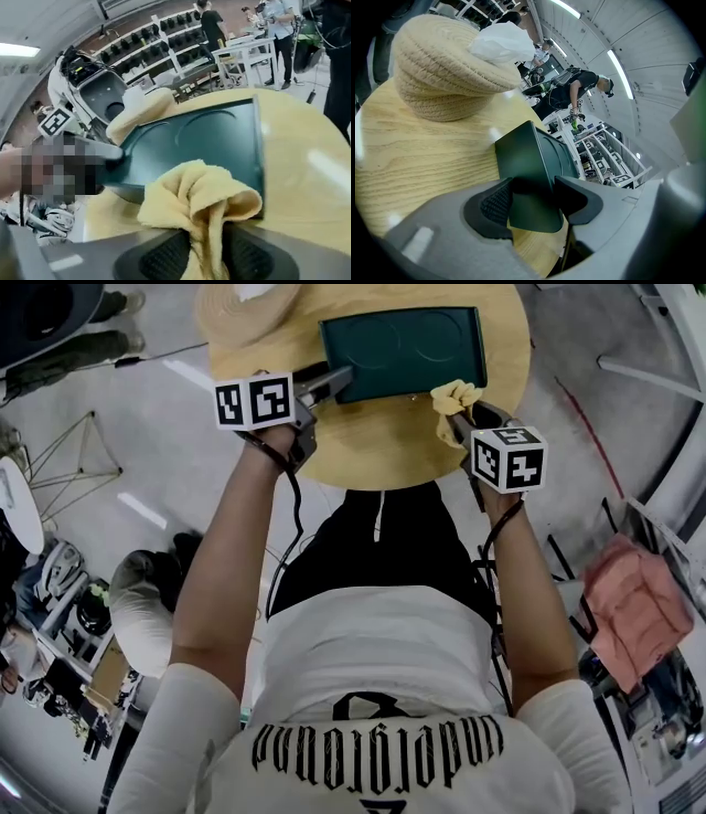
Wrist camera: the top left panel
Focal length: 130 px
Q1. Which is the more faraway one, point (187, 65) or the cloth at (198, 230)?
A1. Point (187, 65).

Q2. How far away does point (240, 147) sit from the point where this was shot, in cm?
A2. About 12.6 cm.

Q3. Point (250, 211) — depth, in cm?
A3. About 7.3 cm.

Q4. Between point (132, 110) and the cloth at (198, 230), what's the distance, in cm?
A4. About 34.8 cm.

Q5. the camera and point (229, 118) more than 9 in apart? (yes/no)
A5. No.

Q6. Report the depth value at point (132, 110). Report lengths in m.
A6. About 0.366 m.

